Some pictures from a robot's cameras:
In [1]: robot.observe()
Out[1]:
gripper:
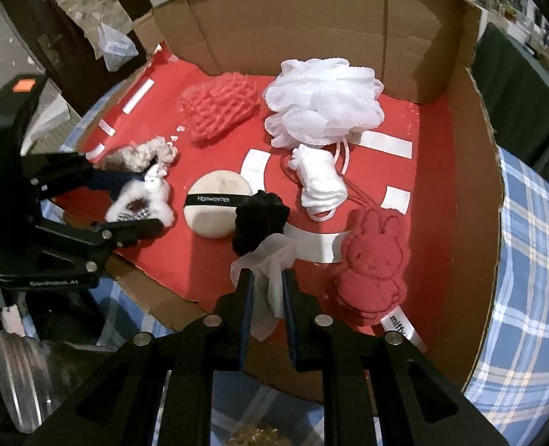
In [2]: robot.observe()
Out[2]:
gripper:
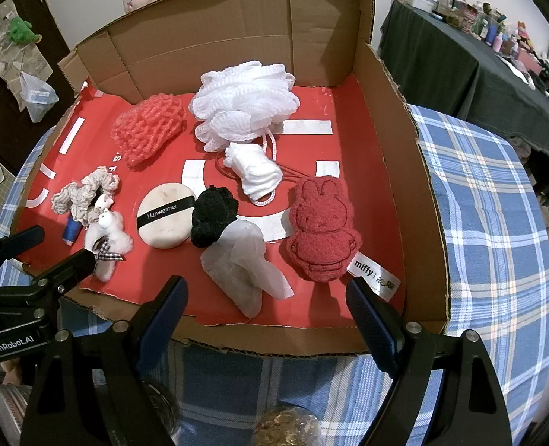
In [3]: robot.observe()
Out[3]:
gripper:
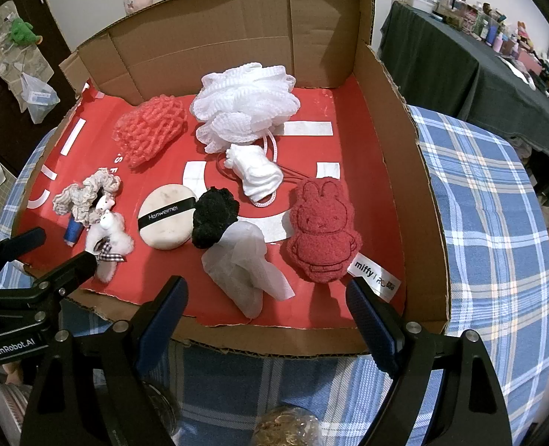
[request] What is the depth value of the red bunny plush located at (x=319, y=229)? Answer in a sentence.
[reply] It's about 5.3 inches away.
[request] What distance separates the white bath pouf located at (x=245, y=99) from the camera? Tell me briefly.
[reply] Roughly 6.0 inches.
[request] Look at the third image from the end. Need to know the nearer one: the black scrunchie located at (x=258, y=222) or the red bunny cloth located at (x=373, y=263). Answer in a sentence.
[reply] The red bunny cloth is closest.
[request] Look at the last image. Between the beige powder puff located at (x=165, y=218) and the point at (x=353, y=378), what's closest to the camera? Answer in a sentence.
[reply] That's the point at (x=353, y=378).
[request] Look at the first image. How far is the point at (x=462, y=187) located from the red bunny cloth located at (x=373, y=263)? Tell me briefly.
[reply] Approximately 3.2 inches.
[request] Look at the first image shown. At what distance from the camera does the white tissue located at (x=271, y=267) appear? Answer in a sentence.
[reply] The camera is 4.8 inches from the white tissue located at (x=271, y=267).
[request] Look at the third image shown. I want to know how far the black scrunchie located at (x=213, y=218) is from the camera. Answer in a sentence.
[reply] It's 5.7 inches away.
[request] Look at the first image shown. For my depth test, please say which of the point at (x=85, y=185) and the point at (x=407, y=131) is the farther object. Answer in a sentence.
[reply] That's the point at (x=407, y=131).
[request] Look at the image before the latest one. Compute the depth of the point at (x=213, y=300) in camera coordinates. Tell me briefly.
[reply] Around 5.8 inches.
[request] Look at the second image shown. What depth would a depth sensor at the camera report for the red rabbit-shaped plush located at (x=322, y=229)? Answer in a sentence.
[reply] It's roughly 5.2 inches from the lens.
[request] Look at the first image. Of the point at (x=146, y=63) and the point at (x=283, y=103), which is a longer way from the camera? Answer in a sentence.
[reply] That would be the point at (x=146, y=63).
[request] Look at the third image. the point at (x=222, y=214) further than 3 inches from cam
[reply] Yes.
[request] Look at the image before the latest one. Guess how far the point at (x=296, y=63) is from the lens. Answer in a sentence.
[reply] I'd estimate 8.2 inches.
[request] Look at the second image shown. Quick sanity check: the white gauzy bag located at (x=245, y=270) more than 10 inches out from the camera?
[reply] No.
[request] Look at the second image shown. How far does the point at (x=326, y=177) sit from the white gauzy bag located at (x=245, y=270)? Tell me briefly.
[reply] 3.3 inches or so.
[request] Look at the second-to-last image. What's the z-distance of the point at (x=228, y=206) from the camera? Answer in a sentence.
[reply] The depth is 5.9 inches.
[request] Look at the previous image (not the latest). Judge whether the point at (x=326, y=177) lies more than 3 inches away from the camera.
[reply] Yes.
